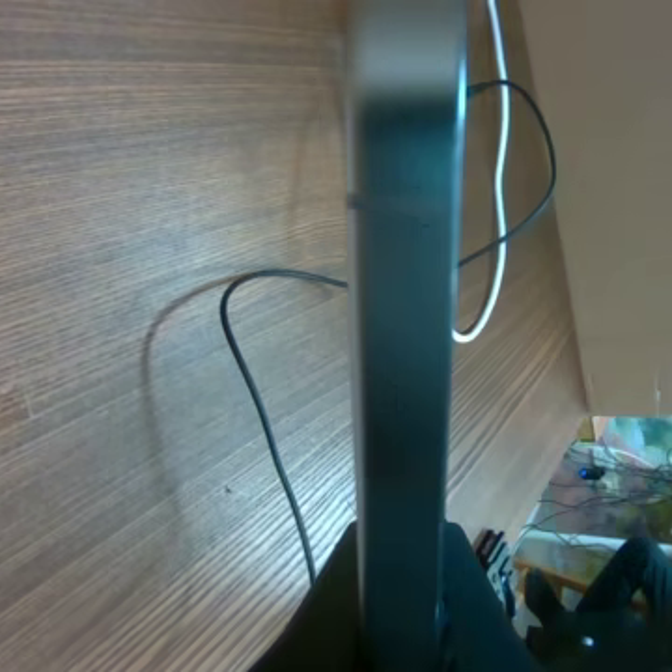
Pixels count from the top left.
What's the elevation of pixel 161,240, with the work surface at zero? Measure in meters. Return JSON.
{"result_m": 0.000}

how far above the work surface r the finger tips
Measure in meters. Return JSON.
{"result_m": 0.252}

